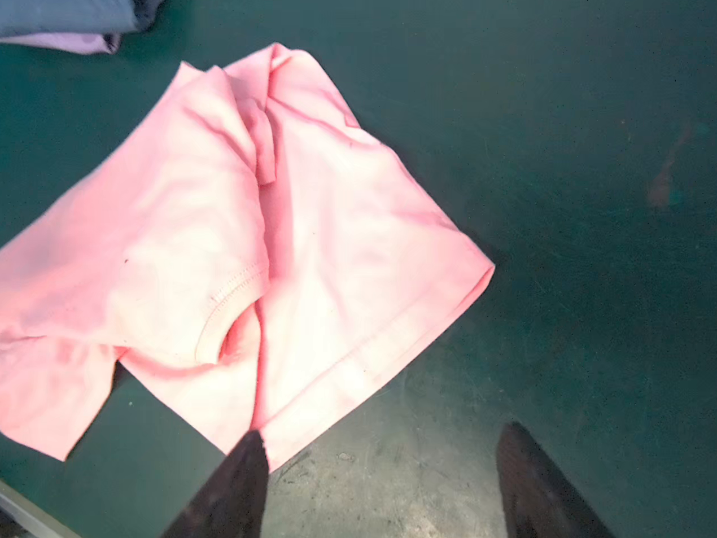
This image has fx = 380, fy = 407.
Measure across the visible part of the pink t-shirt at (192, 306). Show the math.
Actual span ≈ 38.0 cm
Edge pixels: (34, 449), (377, 140)
Span in pixels = √((377 - 34)² + (449 - 140)²) = 462 px
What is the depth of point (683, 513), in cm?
20.1
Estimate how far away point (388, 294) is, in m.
0.275
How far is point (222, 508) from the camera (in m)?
0.070
